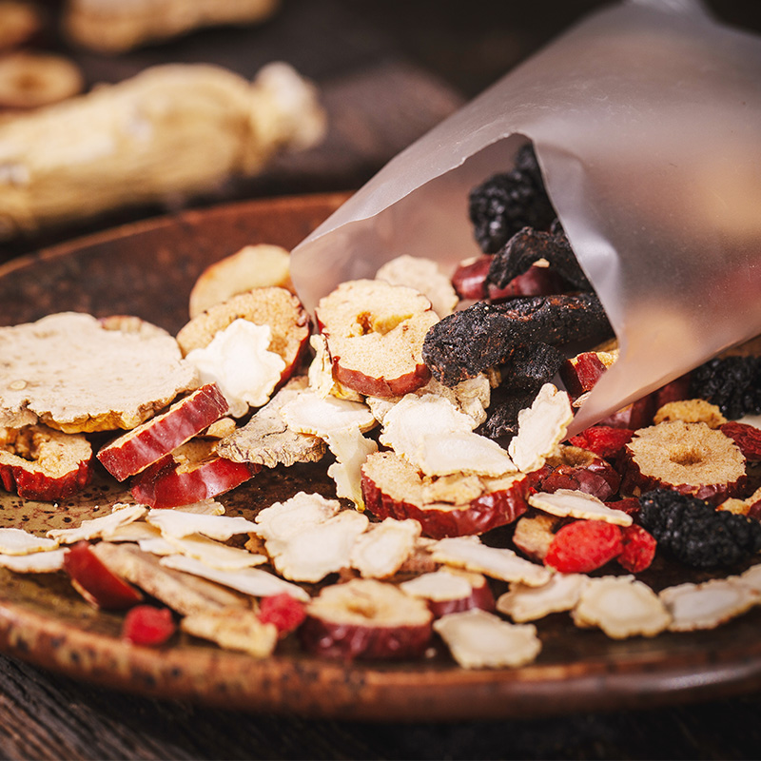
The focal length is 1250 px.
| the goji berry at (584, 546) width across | 0.008 metres |
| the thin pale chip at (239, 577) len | 0.022 metres |
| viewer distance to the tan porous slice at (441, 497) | 0.196 metres |
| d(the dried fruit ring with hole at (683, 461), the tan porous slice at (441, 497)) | 0.047 metres |
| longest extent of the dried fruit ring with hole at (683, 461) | 0.021 metres |
